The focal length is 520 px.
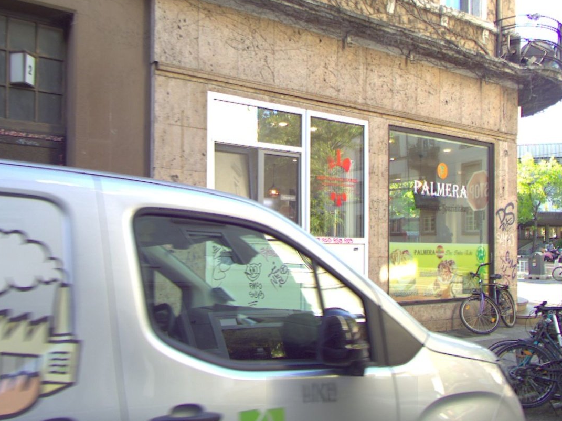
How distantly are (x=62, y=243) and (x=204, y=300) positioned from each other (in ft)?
6.46

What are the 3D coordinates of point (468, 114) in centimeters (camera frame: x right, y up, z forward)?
(331, 164, 994)

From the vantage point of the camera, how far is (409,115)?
886 centimetres

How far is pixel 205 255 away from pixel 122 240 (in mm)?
273

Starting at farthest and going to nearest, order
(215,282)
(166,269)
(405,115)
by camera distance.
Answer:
(405,115), (215,282), (166,269)

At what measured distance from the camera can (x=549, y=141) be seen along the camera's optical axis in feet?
266

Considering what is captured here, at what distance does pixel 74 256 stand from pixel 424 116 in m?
8.34

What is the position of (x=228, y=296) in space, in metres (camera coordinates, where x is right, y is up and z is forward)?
(-0.35, -0.55, 3.38)

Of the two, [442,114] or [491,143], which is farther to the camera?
[491,143]

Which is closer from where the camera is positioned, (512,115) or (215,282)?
(215,282)

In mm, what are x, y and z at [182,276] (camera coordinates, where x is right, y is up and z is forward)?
(-619, -399, 3178)

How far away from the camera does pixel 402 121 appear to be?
346 inches

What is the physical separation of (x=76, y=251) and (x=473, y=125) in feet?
31.2

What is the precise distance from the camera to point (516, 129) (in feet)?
36.4

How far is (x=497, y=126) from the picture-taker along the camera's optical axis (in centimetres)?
1039

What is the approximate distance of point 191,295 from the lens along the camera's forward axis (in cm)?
327

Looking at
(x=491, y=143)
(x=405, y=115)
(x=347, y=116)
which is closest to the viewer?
(x=347, y=116)

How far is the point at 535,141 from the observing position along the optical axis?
266ft

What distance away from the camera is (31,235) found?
141cm

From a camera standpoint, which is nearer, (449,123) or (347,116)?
(347,116)

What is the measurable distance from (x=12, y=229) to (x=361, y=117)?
24.0 ft

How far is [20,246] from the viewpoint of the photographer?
1.27m

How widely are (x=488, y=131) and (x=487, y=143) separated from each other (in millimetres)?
197
